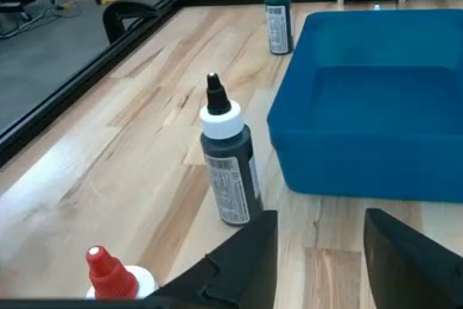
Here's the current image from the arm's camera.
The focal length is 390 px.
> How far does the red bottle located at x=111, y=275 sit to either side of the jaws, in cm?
7cm to the left.
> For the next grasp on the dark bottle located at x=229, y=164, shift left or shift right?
Left.
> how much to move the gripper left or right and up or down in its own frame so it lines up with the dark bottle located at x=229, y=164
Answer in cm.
5cm to the left, then 4cm down.
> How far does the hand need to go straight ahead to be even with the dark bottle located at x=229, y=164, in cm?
15cm.
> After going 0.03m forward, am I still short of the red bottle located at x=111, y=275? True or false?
False.
